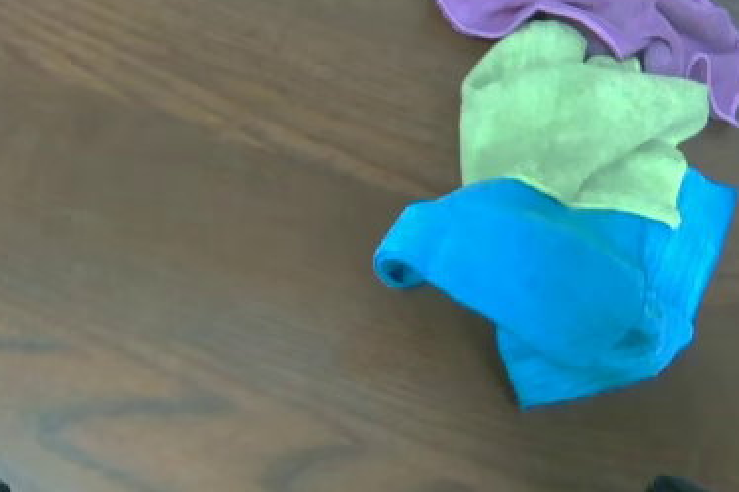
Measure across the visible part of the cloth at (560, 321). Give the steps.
Actual size ~ 13.7 cm
Edge pixels: (554, 199), (564, 400)
Size in pixels = sqrt((564 - 554)**2 + (400 - 199)**2) = 201 px
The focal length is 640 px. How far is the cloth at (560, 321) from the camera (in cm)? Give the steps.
Distance = focal length * actual size / size in pixels = 640 * 13.7 / 201 = 43.6 cm
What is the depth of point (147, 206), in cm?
42.9
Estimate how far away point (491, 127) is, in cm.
46.1
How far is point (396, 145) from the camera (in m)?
0.478
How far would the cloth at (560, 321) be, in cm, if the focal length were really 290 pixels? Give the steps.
Distance = focal length * actual size / size in pixels = 290 * 13.7 / 201 = 19.8 cm
